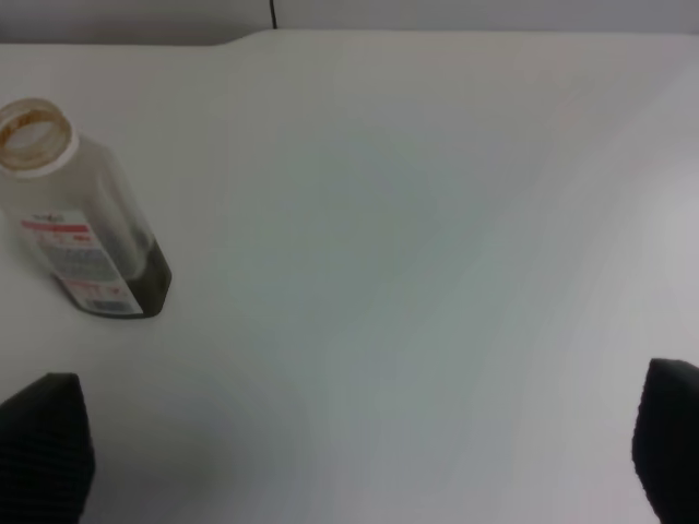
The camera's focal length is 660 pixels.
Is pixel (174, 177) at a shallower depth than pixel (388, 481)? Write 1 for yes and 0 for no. 0
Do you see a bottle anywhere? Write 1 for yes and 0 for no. 1
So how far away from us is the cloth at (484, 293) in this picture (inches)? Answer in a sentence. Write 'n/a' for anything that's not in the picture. n/a
